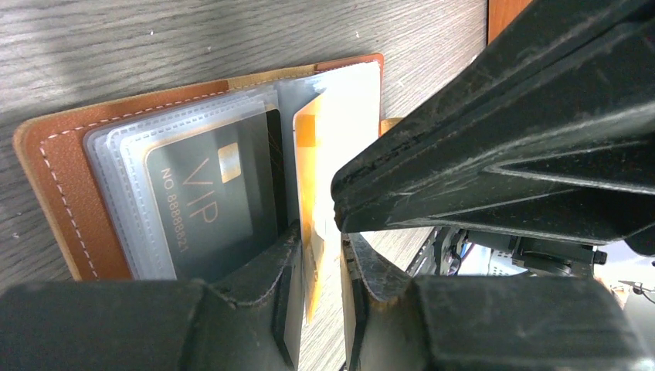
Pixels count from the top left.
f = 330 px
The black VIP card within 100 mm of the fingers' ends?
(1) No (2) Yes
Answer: 2
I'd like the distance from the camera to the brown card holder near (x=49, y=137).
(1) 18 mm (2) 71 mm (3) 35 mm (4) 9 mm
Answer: 2
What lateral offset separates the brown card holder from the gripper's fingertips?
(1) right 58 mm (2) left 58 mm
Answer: 2
